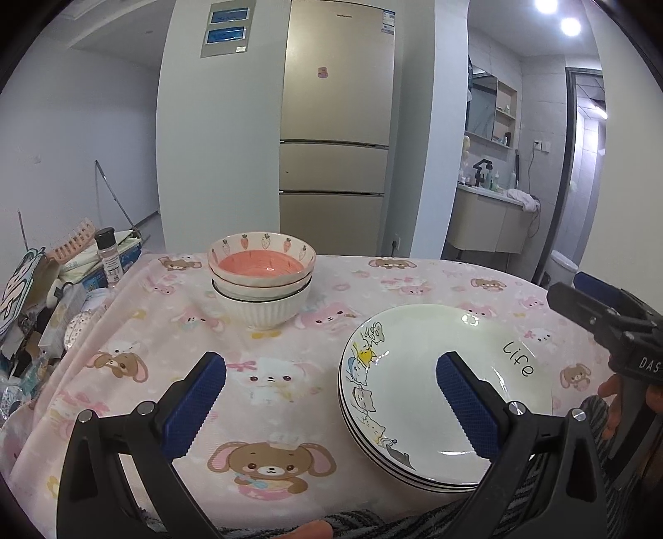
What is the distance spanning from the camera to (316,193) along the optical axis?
1177mm

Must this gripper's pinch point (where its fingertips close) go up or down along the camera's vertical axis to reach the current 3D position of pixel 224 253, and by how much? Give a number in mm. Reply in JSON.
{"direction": "up", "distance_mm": 68}

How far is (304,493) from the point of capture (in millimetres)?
134

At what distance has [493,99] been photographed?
1.358m

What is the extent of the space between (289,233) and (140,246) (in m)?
0.869

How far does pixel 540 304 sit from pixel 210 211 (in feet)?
6.118

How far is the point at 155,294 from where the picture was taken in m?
0.320

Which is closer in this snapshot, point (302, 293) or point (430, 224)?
point (302, 293)

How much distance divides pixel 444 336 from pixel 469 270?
0.290 meters

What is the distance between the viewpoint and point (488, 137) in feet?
5.029

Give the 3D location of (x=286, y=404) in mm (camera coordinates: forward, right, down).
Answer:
(206, -40, 111)

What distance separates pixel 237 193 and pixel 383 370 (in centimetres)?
167.6

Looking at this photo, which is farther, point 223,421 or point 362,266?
point 362,266

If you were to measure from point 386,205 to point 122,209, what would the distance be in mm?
2987

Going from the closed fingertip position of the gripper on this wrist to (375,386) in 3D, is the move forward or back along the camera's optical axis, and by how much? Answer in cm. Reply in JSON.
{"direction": "forward", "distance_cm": 8.1}

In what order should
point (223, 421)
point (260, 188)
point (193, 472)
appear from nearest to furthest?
point (193, 472), point (223, 421), point (260, 188)

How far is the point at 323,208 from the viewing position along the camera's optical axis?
1.216 meters

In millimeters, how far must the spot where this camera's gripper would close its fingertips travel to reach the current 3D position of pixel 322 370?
130

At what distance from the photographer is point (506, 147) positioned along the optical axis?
61.78 inches

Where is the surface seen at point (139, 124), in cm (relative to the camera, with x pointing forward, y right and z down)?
(213.9, -250.3, -204.1)

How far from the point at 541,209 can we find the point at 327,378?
2239 millimetres

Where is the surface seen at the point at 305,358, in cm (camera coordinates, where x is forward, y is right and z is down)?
(26.0, -2.8, 8.3)

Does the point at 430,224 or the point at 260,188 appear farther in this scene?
the point at 260,188

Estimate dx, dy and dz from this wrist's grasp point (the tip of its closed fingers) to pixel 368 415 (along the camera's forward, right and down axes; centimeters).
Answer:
(4.1, 2.8, 6.7)

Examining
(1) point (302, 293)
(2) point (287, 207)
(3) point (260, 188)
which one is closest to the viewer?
(1) point (302, 293)

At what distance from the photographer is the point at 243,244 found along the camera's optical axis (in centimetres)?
31.7

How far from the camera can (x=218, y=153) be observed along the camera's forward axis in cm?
142.9
